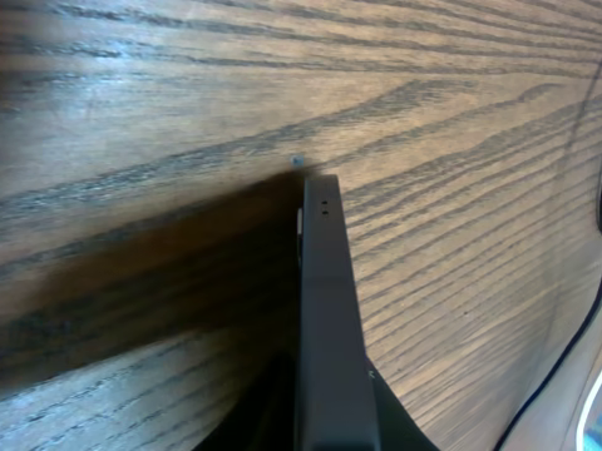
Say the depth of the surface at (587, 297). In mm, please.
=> 315mm from the camera.
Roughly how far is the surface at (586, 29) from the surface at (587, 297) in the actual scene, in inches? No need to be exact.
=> Straight line: 10in.
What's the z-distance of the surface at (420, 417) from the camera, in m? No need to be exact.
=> About 0.20m.
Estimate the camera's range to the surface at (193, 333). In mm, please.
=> I'd estimate 96mm.
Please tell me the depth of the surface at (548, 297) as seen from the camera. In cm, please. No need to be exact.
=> Somewhere near 25cm.
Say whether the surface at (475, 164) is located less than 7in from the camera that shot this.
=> yes
